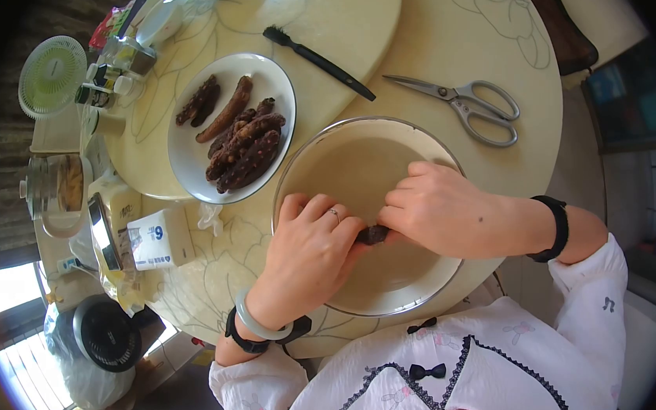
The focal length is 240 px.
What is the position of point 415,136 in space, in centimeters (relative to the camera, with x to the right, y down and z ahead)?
(8.7, -6.8, 22.1)

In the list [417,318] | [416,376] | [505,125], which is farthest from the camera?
[417,318]

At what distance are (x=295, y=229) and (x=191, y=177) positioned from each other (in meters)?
0.160

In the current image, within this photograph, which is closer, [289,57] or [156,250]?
[289,57]

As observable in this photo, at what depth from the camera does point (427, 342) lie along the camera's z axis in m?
0.227

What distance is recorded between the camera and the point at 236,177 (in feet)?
0.800

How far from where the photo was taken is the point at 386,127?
8.75 inches

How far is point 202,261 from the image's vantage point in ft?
1.174

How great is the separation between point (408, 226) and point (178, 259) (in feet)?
1.091

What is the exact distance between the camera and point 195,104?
0.259 metres

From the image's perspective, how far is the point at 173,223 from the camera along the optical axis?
0.323 m

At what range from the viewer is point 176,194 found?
32.0 centimetres

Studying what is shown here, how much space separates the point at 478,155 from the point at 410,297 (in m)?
0.211

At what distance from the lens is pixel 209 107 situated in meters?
0.275

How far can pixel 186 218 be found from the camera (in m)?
0.358

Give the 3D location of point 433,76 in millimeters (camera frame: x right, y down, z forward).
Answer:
(144, -178, 274)

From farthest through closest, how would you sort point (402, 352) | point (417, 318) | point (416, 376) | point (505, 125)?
point (417, 318) > point (505, 125) > point (402, 352) > point (416, 376)

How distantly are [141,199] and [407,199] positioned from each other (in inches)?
18.62

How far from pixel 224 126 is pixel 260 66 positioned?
87 mm

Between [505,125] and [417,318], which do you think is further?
[417,318]

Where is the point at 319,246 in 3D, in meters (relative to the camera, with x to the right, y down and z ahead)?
(-0.008, 0.036, 0.205)

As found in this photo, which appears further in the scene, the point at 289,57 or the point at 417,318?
the point at 417,318

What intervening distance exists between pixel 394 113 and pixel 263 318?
0.953 feet
